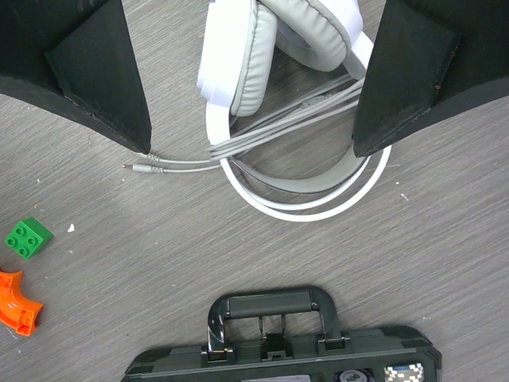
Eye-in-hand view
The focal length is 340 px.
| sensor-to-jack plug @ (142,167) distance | 0.361 m |
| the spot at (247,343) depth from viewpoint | 0.381 m |
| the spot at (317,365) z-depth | 0.350 m |
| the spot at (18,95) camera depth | 0.080 m |
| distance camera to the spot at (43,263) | 0.387 m |
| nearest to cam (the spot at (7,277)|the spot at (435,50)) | The spot at (435,50) |
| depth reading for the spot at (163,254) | 0.385 m |
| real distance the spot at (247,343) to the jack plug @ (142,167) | 0.224 m |
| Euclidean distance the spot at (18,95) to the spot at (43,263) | 0.374 m |
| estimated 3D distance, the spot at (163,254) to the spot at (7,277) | 0.179 m |
